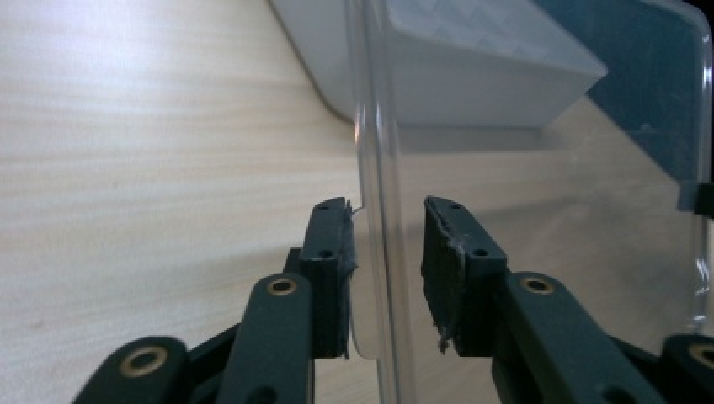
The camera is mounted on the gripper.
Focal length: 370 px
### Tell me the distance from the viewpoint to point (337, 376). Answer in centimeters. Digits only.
16

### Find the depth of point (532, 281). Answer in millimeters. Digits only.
71

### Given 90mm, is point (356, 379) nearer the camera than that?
no

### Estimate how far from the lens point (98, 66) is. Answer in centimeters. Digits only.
20

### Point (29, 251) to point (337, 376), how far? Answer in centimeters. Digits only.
13

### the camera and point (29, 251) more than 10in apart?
no

